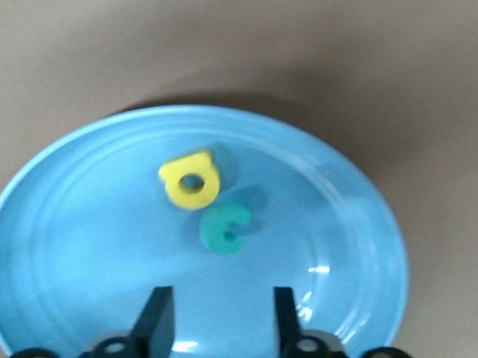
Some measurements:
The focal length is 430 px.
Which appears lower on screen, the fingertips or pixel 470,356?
In the photo, pixel 470,356 appears lower than the fingertips.
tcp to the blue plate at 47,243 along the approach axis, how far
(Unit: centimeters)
Along the gripper's pointing direction, the blue plate at 47,243 lies ahead of the fingertips by 3.7cm.
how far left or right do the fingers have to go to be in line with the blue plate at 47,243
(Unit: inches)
Centering the tool tip on the blue plate at 47,243 calls for a sideways translation of 3.3in left.
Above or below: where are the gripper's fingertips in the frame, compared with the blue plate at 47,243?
In the frame, the gripper's fingertips are below the blue plate at 47,243.
